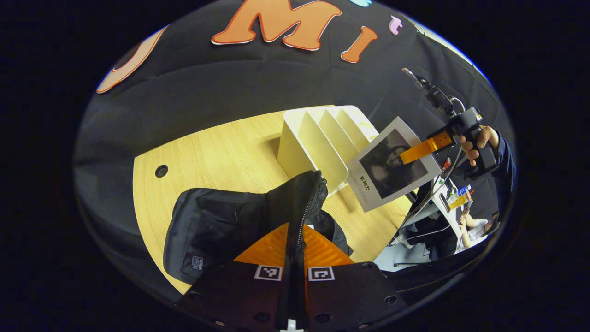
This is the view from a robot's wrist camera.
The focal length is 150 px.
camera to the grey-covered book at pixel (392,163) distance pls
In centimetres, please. 28.5
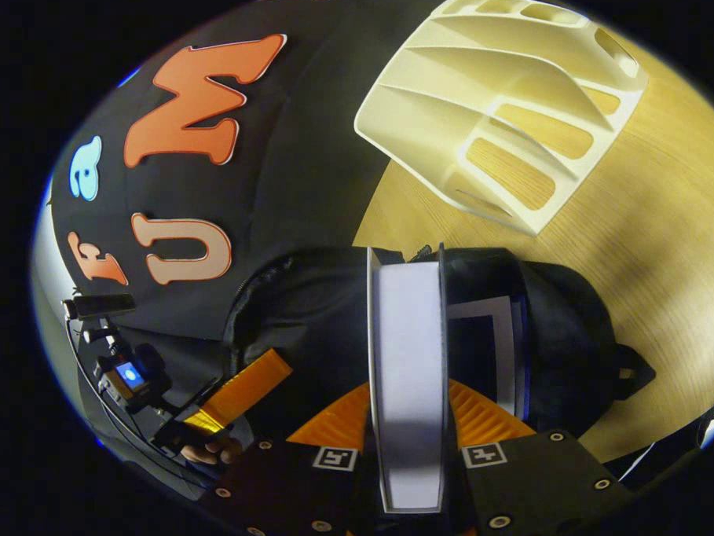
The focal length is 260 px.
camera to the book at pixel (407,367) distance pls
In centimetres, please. 9.6
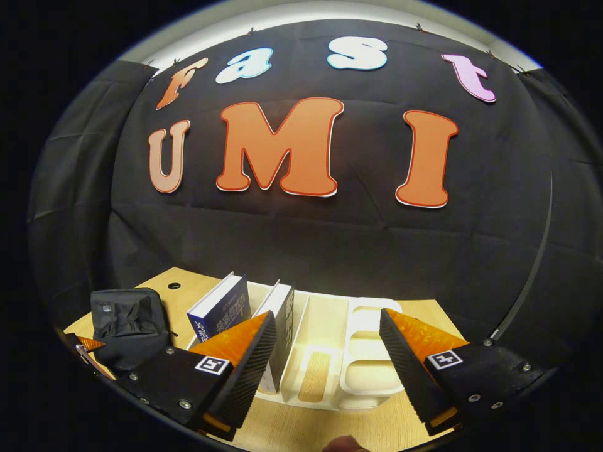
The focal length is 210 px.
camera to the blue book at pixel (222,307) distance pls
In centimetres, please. 26.2
